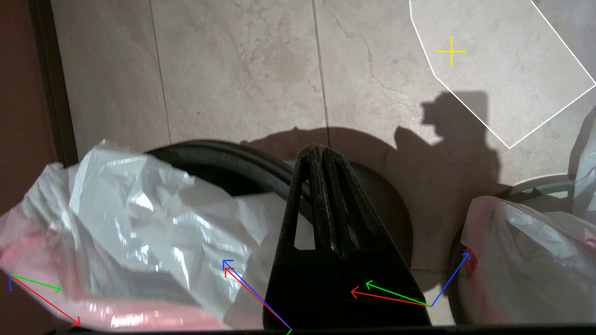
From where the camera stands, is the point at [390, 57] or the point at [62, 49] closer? The point at [390, 57].
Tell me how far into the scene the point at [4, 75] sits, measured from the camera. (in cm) Roughly 59.0 cm.
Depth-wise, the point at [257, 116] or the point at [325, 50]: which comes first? The point at [325, 50].
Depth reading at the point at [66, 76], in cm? Roughly 66.4 cm.
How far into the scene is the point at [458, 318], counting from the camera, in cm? Roughly 36.8 cm.
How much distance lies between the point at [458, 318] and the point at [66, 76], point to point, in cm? Roughly 87.2 cm.
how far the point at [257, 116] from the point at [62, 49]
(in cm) Roughly 53.3 cm.
